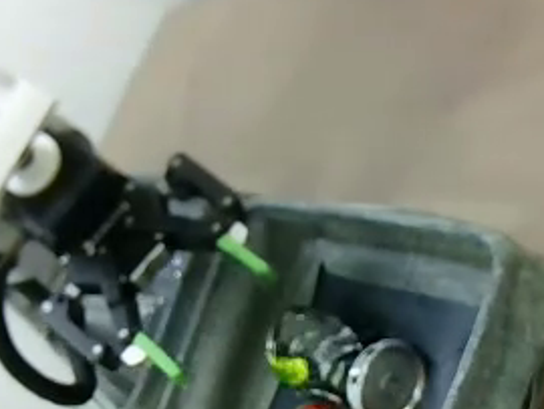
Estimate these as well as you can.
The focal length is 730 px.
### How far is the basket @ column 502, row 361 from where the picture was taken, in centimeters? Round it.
37 centimeters from the camera.

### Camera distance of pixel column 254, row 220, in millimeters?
Roughly 601 millimeters from the viewpoint.

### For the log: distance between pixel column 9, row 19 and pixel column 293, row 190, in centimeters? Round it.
Close to 115 centimeters.

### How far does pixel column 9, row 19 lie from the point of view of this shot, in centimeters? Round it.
Pixel column 9, row 19 sits about 158 centimeters away.

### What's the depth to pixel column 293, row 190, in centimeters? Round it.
The camera is 72 centimeters from pixel column 293, row 190.

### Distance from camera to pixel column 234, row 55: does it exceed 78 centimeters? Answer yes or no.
yes

